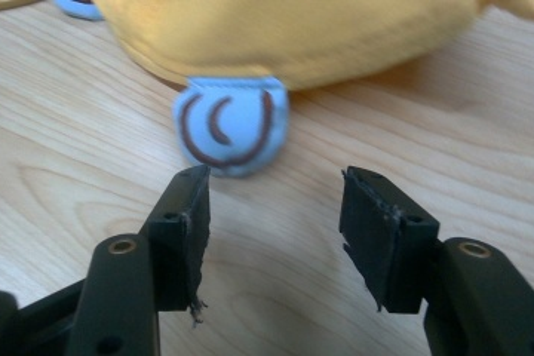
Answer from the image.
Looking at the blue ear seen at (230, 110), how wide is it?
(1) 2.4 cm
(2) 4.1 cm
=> 2
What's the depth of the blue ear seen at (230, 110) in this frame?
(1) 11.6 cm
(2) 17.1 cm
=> 1
